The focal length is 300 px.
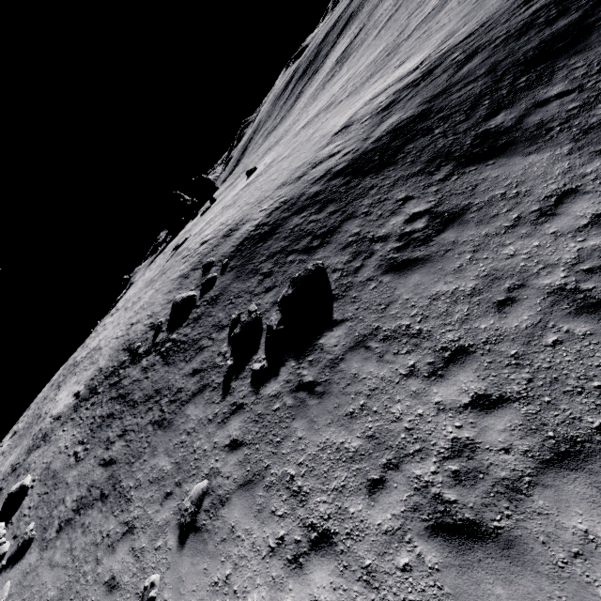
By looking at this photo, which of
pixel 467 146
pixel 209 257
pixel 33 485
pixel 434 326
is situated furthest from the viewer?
pixel 209 257

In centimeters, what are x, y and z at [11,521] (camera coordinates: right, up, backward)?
(-1124, -861, -1170)

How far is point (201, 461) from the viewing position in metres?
8.18

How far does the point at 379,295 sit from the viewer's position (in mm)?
8047

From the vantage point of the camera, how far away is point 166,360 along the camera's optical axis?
43.6ft

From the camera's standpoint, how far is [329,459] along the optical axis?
6.11m

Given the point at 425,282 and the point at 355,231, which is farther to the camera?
the point at 355,231

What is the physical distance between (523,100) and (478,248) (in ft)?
18.3

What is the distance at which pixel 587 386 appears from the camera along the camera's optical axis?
4.34 metres

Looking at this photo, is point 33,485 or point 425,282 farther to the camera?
point 33,485

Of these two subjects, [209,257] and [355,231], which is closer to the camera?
[355,231]

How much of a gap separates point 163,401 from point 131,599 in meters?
5.56

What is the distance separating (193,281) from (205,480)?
12.1 m

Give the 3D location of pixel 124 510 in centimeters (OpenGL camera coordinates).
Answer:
(-508, -605, -866)

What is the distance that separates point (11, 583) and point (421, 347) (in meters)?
14.1

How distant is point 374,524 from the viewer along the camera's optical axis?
4926 millimetres

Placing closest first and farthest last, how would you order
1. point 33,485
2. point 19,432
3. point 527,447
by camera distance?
point 527,447 < point 33,485 < point 19,432

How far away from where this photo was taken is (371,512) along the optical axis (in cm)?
506

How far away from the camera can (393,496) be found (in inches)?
197

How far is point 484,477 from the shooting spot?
4445 mm

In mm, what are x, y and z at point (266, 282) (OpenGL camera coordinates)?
(-1411, 754, -12367)

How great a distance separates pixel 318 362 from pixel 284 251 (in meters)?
6.48

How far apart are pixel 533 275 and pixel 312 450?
5.66 metres
